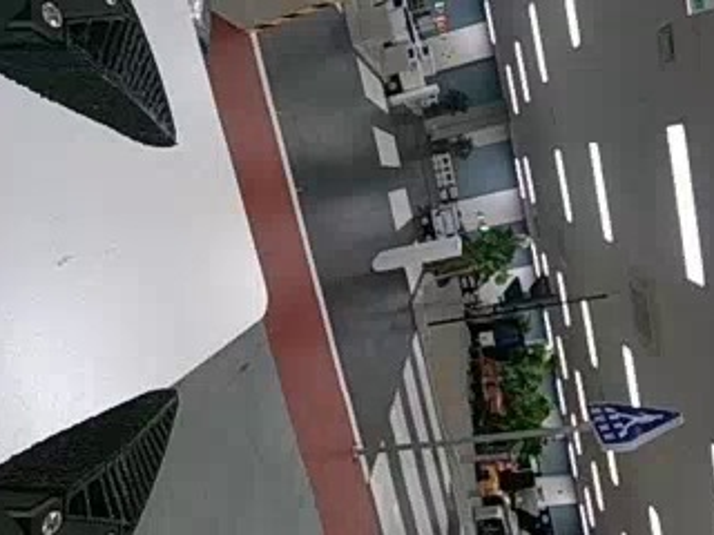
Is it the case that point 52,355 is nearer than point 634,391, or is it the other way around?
point 52,355

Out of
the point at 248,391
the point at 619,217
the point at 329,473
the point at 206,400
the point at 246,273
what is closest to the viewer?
the point at 246,273

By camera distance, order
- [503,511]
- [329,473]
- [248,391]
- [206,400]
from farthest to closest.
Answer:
[503,511] → [329,473] → [248,391] → [206,400]

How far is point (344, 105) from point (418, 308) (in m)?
2.885

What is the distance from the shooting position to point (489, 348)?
39.383 feet

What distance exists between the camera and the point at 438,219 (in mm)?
9606

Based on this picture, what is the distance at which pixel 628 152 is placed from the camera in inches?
189.31

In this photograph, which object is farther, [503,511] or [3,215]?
[503,511]

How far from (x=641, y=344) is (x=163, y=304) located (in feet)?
20.865

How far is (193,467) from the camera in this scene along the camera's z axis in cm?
172.6

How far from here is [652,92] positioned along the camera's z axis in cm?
388.8

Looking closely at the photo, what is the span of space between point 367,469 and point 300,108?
2.786 m

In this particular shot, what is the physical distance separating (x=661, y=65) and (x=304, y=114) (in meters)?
2.779

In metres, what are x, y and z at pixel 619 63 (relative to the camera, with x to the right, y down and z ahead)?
(2.512, -1.959, 4.538)

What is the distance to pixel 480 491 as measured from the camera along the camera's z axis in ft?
26.692

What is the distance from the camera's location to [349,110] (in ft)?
17.733

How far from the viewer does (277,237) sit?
9.616 feet

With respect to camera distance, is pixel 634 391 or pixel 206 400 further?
pixel 634 391

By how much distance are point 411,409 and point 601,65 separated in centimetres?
419.0

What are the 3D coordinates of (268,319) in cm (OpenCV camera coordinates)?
(-47.4, 28.2, 262.8)

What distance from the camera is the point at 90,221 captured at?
40.6cm

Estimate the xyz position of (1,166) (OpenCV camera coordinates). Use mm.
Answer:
(-249, -71, 341)

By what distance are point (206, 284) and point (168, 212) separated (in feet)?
0.294
